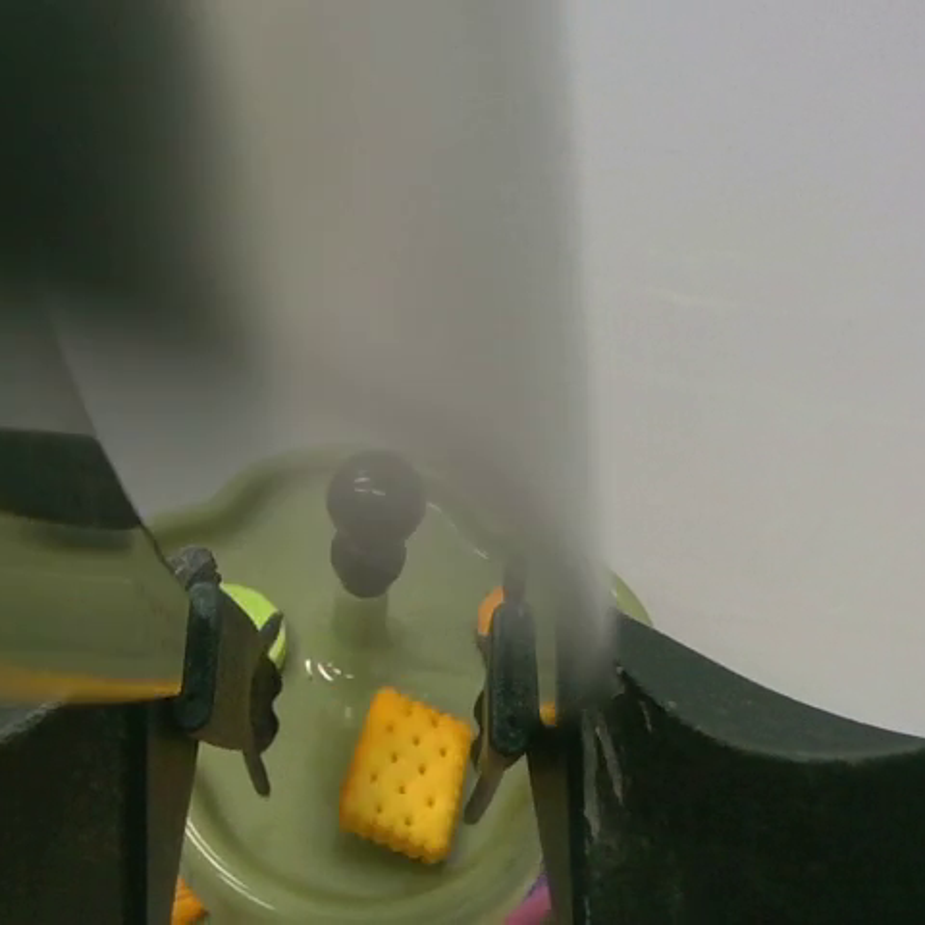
the small orange cookie at (407, 769) depth: 9 inches
